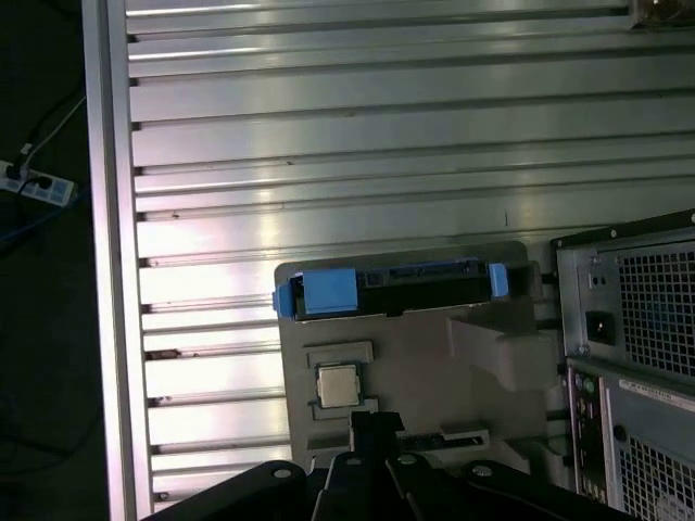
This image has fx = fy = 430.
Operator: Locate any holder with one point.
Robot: (489, 358)
